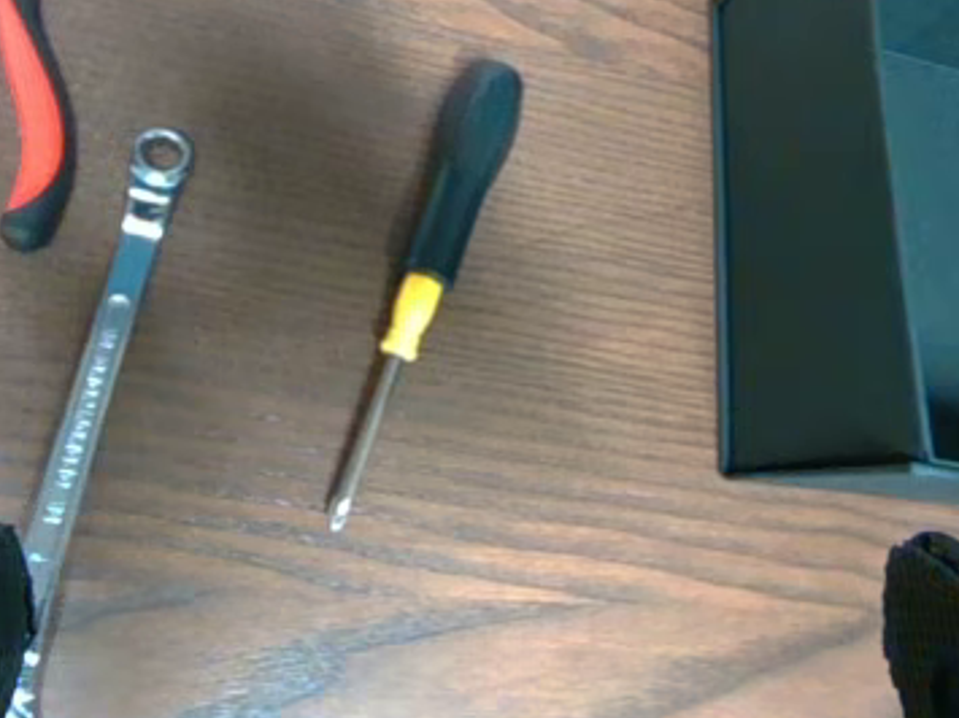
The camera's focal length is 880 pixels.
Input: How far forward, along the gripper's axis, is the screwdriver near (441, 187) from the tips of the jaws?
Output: Approx. 6.9 in
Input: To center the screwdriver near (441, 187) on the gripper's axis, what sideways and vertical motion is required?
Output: Left: 0.2 in, down: 0.9 in
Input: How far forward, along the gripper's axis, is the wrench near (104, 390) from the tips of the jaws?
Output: Approx. 4.6 in
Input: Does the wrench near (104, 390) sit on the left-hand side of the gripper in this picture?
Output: Yes
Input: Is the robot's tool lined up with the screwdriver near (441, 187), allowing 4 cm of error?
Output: Yes
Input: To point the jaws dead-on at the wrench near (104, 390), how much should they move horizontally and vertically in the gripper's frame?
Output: Left: 3.6 in, down: 2.2 in
